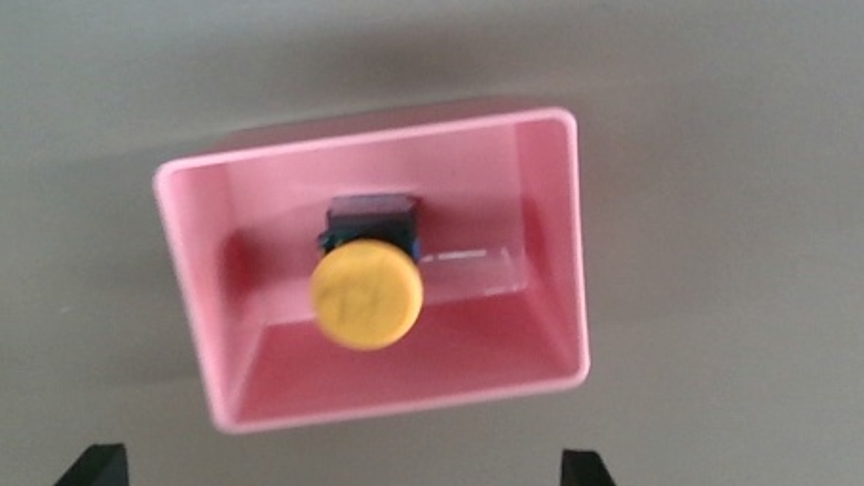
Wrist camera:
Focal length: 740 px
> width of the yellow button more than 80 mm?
No.
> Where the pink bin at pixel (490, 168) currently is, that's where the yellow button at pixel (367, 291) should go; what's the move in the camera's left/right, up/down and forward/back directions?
Right: 51 mm, up: 45 mm, forward: 73 mm.
